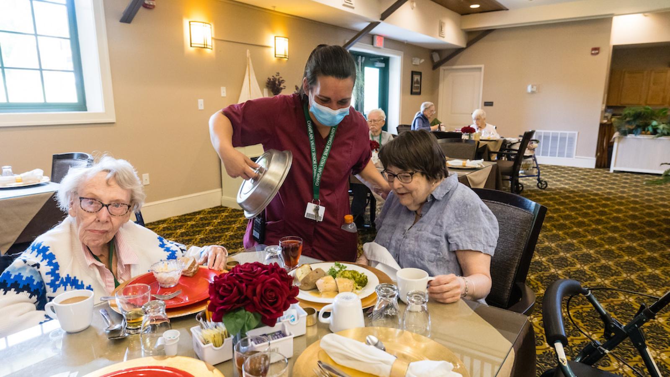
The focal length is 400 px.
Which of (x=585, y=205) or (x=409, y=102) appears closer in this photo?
(x=585, y=205)

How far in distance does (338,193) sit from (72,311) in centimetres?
102

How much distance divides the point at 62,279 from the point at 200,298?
18.5 inches

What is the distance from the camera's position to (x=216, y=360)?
842mm

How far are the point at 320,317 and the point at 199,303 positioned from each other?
1.15 feet

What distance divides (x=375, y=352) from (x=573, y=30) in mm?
9785

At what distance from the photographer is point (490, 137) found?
6.39 meters

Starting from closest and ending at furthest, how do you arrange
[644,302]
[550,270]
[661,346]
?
[661,346] < [644,302] < [550,270]

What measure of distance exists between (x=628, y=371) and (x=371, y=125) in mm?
3407

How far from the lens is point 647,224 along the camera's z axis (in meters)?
4.56

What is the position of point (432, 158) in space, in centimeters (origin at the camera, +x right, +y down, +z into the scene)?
(36, -11, 145)

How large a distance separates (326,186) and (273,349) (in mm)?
920

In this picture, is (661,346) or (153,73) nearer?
(661,346)

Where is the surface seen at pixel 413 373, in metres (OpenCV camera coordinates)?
(0.14, 0.34, 0.72)

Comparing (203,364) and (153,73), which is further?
(153,73)

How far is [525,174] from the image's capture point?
255 inches

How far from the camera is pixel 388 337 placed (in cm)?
92

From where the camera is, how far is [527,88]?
357 inches

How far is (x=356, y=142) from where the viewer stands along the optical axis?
176cm

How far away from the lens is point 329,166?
1650mm

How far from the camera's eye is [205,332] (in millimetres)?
845

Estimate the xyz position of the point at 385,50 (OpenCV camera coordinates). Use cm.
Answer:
(101, -277, 793)

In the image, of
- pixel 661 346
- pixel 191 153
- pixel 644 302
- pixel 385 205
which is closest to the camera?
pixel 385 205
